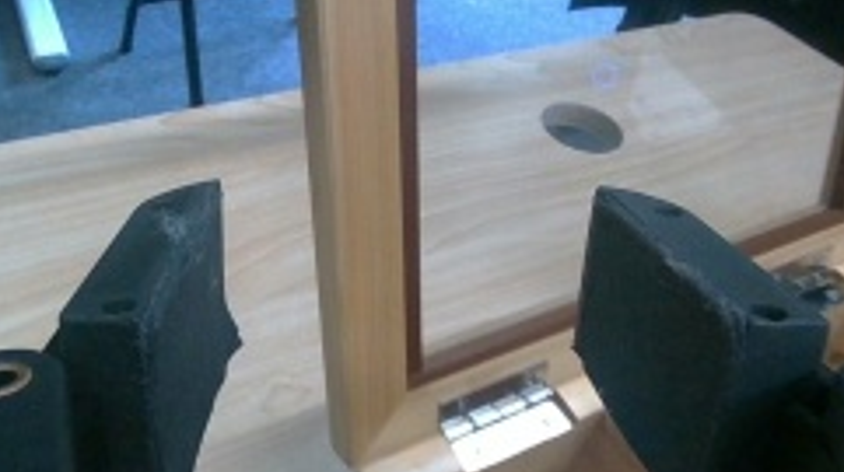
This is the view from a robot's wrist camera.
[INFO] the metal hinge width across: 1.9 centimeters
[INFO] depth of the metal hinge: 21.7 centimeters
